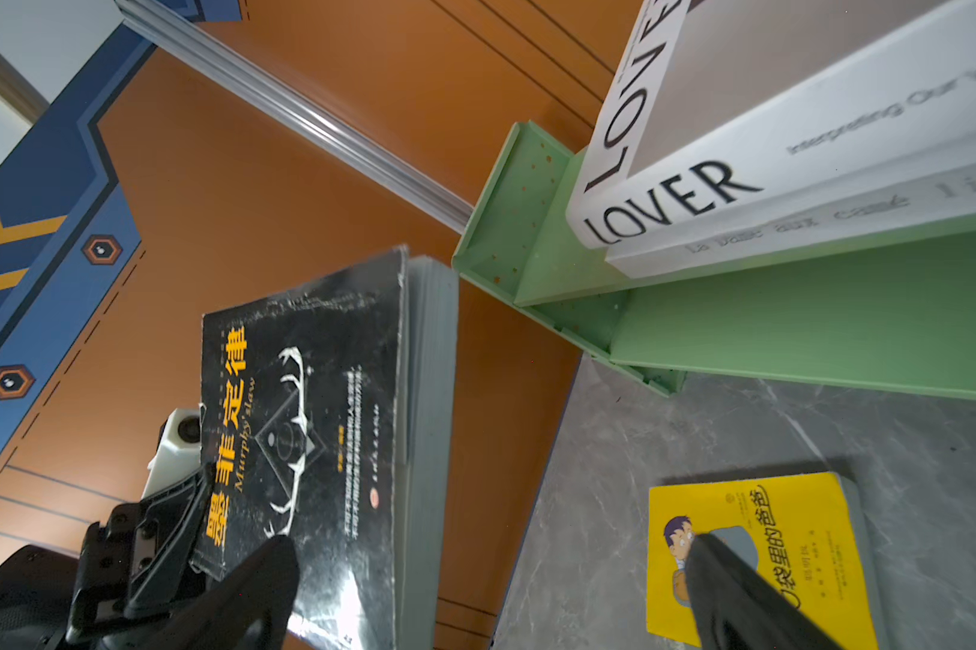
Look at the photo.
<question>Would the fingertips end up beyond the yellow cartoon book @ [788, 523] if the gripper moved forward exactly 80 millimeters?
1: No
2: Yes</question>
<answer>1: No</answer>
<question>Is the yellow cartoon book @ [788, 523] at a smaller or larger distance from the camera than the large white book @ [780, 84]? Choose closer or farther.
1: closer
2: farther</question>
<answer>2: farther</answer>
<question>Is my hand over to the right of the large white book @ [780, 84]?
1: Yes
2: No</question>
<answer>2: No</answer>
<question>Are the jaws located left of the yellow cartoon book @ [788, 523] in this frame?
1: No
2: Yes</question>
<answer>2: Yes</answer>
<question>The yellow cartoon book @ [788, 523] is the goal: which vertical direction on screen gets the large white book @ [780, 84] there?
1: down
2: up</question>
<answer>1: down</answer>
